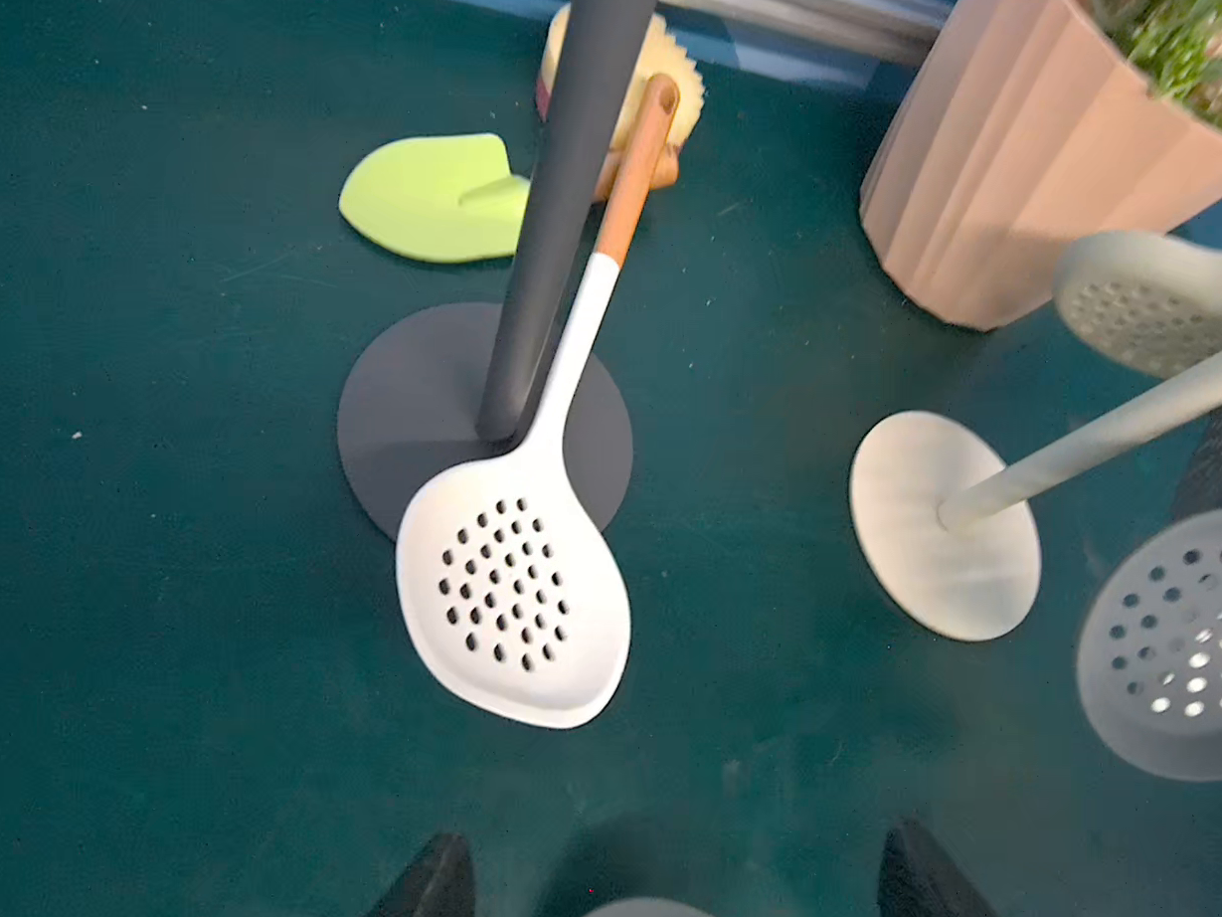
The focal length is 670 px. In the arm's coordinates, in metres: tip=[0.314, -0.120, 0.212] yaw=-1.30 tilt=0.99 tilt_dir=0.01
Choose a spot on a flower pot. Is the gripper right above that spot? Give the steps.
Flower pot: pixel (1030, 153)
Spot straight below the gripper: (492, 830)
Gap right in the picture ≈ 0.232 m
Gap up in the picture ≈ 0.303 m
Picture right, in the arm's axes = (cos(yaw), sin(yaw)) = (cos(-1.30), sin(-1.30)) = (0.267, -0.964)
Picture up, in the arm's axes = (-sin(yaw), cos(yaw)) = (0.964, 0.267)
Move = gap right · picture right + gap up · picture up = 0.232 · (0.267, -0.964) + 0.303 · (0.964, 0.267) = (0.354, -0.143) m
Goal = tip + move = (0.314, -0.120) + (0.354, -0.143) = (0.668, -0.263) m
Distance to move = √(0.354² + (-0.143)²) = 0.382 m
Lined up (within 0.02 m)? 0.382 ≥ 0.02, so no
